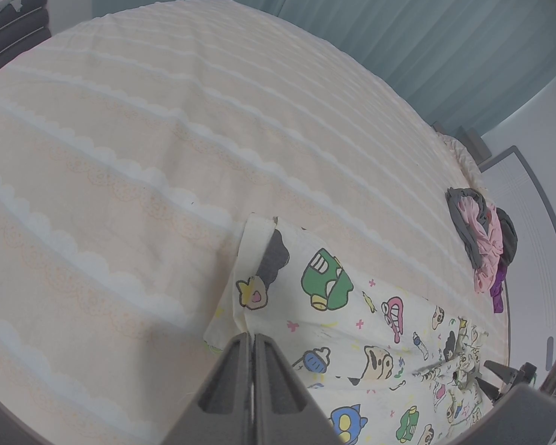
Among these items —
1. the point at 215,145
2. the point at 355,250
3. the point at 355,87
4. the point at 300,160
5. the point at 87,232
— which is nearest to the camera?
the point at 87,232

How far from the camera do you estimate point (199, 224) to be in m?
0.136

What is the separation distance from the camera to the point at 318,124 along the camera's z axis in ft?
0.910

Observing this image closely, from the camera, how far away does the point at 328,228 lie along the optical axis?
19.3cm

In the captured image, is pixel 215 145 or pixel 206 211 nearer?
pixel 206 211

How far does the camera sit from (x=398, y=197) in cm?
29.8

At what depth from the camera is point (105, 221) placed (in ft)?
0.340

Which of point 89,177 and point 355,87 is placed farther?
point 355,87

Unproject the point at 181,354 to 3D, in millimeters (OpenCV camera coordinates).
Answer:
(-57, 81, 94)

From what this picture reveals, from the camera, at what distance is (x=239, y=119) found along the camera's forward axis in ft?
0.675

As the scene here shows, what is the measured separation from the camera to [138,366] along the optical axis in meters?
0.079

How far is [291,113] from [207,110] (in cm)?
12.1

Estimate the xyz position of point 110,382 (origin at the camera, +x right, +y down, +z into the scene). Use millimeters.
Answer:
(-96, 94, 65)

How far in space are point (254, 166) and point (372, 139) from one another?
0.288 meters

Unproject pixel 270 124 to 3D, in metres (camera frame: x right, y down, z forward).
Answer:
(-0.007, -0.119, 0.225)

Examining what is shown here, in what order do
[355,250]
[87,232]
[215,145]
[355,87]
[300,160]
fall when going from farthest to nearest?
[355,87]
[300,160]
[355,250]
[215,145]
[87,232]

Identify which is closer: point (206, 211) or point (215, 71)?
point (206, 211)

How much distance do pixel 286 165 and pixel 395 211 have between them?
0.186 m

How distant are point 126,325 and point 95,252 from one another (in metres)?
0.053

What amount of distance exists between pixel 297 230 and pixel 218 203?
0.068 metres

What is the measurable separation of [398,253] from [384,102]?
2.077 feet

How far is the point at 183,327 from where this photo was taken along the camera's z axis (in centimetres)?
10.2

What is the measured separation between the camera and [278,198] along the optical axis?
0.591 ft
